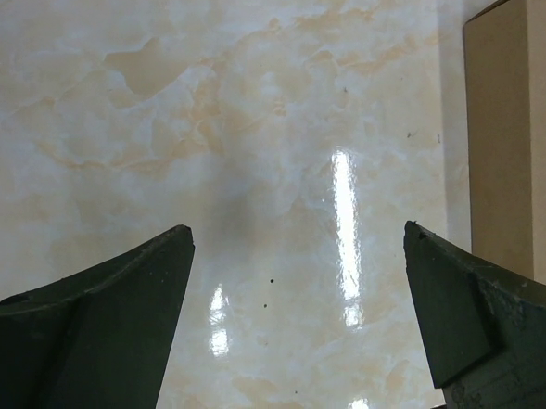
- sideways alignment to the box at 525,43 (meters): 0.13 right
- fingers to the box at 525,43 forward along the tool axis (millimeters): 115
